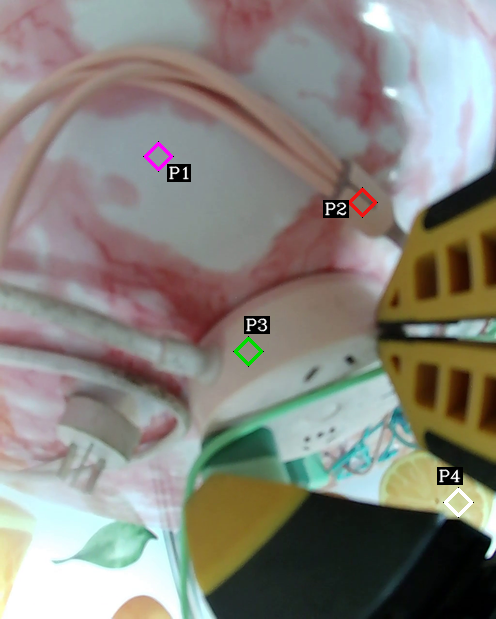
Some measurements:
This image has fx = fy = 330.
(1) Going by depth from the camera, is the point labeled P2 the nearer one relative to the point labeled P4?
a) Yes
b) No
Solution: a) Yes
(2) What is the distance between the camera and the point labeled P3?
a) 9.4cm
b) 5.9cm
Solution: a) 9.4cm
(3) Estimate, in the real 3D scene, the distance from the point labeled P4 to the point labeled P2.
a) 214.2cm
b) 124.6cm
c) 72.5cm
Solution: c) 72.5cm
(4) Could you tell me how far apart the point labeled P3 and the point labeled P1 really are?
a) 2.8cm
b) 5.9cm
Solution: b) 5.9cm
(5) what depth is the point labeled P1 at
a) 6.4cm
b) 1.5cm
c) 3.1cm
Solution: a) 6.4cm
